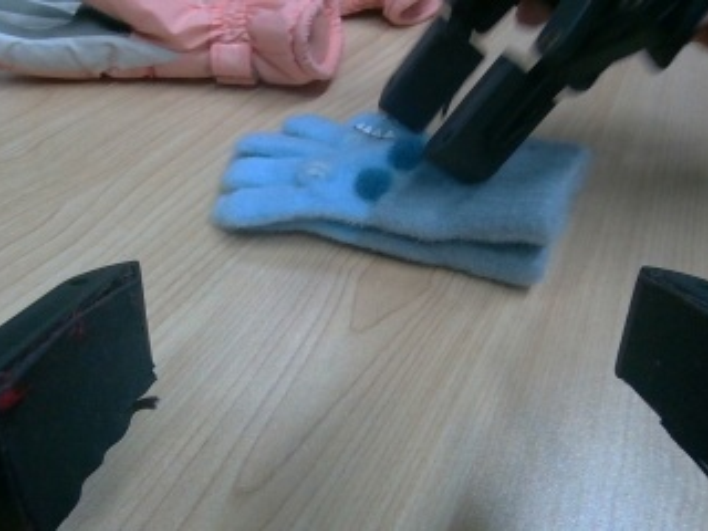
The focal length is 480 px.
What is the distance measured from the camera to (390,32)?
34.9 centimetres

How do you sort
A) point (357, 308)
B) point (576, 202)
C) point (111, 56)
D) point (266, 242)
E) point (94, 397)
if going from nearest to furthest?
point (94, 397) < point (357, 308) < point (266, 242) < point (576, 202) < point (111, 56)

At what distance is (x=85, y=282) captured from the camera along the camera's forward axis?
77mm

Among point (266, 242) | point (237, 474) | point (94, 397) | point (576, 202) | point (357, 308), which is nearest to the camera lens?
point (94, 397)

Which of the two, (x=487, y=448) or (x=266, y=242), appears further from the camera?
(x=266, y=242)

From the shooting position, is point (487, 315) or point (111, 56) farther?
point (111, 56)

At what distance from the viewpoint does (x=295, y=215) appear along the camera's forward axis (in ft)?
0.576

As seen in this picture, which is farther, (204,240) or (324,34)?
(324,34)

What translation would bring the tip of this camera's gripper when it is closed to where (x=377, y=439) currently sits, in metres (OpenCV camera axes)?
(0.000, 0.039, 0.015)

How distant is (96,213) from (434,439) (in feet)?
0.501

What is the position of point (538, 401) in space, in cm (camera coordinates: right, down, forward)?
(5.3, 3.9, 14.0)

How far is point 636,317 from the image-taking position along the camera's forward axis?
87mm

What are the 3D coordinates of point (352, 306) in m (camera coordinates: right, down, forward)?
(-0.001, 0.014, 0.161)

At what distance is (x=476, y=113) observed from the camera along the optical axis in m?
0.146

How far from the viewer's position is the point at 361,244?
0.178 metres

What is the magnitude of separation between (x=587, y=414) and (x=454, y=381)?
0.124ft

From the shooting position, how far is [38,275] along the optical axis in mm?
162

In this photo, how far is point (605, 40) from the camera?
0.436 ft

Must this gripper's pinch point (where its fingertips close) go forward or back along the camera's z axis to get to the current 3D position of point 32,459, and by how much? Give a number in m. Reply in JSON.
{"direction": "back", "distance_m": 0.055}

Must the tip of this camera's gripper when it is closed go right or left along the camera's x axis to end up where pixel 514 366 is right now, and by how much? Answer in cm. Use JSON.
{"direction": "right", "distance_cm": 4.3}

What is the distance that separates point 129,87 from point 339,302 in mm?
196

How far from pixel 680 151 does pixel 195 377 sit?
25.5 cm

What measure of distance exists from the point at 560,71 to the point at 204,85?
0.668 ft

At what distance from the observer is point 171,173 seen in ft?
0.688

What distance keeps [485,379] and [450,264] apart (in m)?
0.046

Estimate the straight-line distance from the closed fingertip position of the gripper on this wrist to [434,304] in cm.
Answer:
5.5

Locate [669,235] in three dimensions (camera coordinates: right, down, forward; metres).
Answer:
(0.128, -0.012, 0.199)
